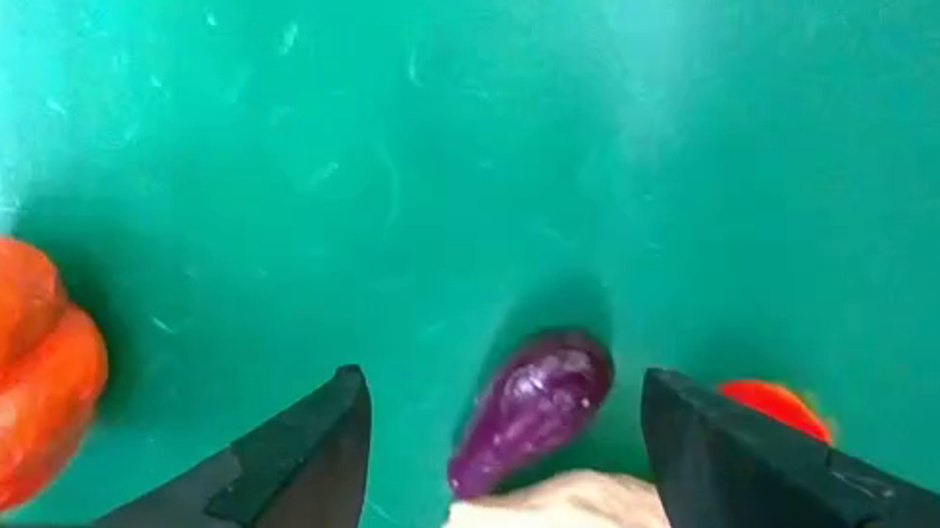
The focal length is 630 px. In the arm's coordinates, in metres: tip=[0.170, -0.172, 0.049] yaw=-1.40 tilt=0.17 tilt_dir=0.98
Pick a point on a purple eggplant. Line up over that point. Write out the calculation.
Purple eggplant: at (538, 403)
Where the gripper would land: (517, 307)
Gap right in the image ≈ 0.006 m
Gap up in the image ≈ -0.018 m
Image right, in the arm's axes = (cos(yaw), sin(yaw)) = (cos(-1.40), sin(-1.40)) = (0.170, -0.985)
Image up, in the arm's axes = (-sin(yaw), cos(yaw)) = (0.985, 0.170)
Move = gap right × image right + gap up × image up = 0.006 × (0.170, -0.985) + (-0.018) × (0.985, 0.170) = (-0.017, -0.009) m
New position = tip + move = (0.170, -0.172) + (-0.017, -0.009) = (0.153, -0.181) m
Length of the move = √((-0.017)² + (-0.009)²) = 0.019 m
Lined up before moving (within 0.02 m)? 0.019 < 0.02, so yes
